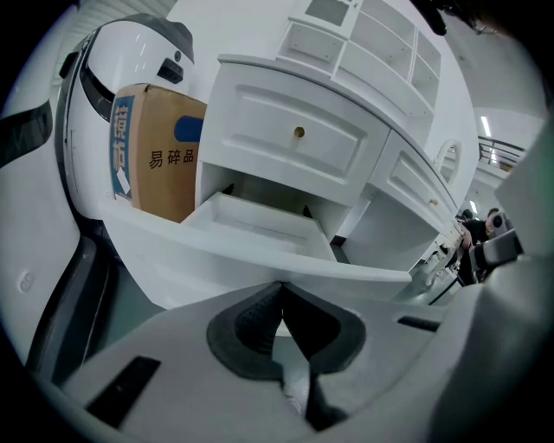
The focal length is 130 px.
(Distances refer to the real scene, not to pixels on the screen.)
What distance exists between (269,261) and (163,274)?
119 mm

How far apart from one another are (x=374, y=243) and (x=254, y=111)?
1011 mm

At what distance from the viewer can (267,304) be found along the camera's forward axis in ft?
0.27

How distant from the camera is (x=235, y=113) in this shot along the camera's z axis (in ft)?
0.67

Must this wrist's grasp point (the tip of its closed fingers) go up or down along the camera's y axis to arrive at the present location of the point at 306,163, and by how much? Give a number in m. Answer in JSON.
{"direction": "up", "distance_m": 0.171}

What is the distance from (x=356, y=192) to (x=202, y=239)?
0.32 metres

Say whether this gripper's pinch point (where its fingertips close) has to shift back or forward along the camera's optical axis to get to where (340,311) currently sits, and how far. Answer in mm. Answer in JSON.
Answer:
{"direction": "back", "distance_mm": 49}

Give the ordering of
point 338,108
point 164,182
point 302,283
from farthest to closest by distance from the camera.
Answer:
point 164,182 → point 338,108 → point 302,283

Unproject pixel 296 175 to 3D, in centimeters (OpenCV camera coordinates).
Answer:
(3.7, -9.5, 26.6)

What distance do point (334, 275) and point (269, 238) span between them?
0.30 meters

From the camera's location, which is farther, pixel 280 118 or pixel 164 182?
pixel 164 182

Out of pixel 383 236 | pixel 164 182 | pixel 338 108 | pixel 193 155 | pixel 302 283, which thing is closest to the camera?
pixel 302 283

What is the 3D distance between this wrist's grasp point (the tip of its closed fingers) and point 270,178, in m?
0.21

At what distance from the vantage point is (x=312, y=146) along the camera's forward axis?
0.776ft

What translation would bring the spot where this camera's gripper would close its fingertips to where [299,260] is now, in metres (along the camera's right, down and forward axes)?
(0.011, -0.017, 0.004)

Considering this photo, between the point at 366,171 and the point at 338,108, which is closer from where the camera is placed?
the point at 338,108

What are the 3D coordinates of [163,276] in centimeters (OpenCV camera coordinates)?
(-12.5, 6.1, 10.8)

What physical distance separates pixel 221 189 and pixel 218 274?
0.38 metres

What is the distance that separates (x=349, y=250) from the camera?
40.25 inches

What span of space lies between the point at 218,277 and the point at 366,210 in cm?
111.7

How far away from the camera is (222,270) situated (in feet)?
0.35

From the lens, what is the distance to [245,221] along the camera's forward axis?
16.07 inches

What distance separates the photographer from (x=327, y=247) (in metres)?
0.32

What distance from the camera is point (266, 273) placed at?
108mm

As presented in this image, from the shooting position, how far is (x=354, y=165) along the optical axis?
0.25 m

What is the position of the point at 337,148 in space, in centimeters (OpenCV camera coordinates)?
(12.0, -14.9, 23.7)

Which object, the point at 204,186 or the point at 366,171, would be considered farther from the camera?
the point at 204,186
